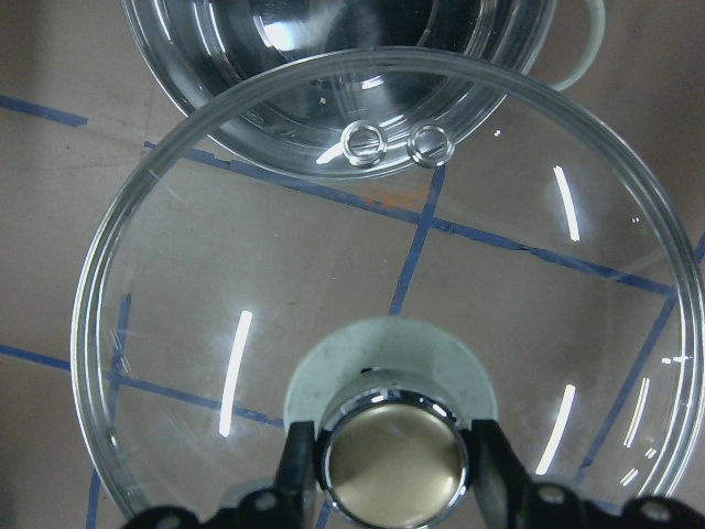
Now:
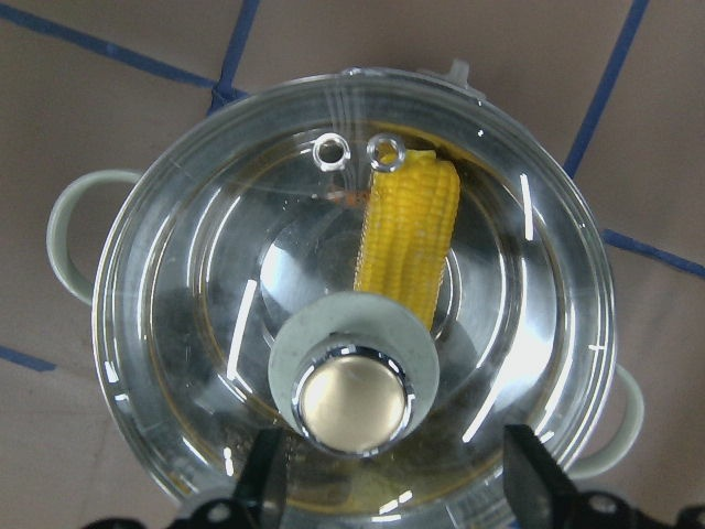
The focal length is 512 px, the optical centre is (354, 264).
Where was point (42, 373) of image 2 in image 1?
[77, 128]
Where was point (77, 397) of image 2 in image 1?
[110, 148]
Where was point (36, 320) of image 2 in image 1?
[66, 75]
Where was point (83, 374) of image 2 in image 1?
[112, 125]
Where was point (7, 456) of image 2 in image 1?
[56, 212]
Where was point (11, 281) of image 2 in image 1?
[40, 40]
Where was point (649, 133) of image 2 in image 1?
out of view
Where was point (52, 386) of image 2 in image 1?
[87, 139]
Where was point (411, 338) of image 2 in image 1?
moved
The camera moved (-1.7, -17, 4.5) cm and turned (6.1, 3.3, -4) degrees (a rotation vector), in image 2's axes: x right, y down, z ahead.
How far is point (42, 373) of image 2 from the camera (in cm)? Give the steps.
In image 1: (77, 128)
Lens distortion: small
Without the rotation = (77, 128) rotated by (-6.1, -3.3, 4) degrees = (54, 161)
Disparity in y = 161 - 373 = -212 px
Pixels from centre = 161 - 264 = -103 px
Depth = (focal length · move down - pixels from centre · move ahead) / disparity = (512 · (-17) - (-103) · 4.5) / (-212) = (-8704 - (-463.5)) / (-212) = -8240.5 / (-212) = 38.9 cm
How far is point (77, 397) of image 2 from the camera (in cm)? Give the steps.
In image 1: (110, 148)
Lens distortion: small
Without the rotation = (110, 148) rotated by (-6.1, -3.3, 4) degrees = (85, 184)
Disparity in y = 184 - 397 = -213 px
Pixels from centre = 184 - 264 = -80 px
Depth = (focal length · move down - pixels from centre · move ahead) / disparity = (512 · (-17) - (-80) · 4.5) / (-213) = (-8704 - (-360)) / (-213) = -8344 / (-213) = 39.2 cm
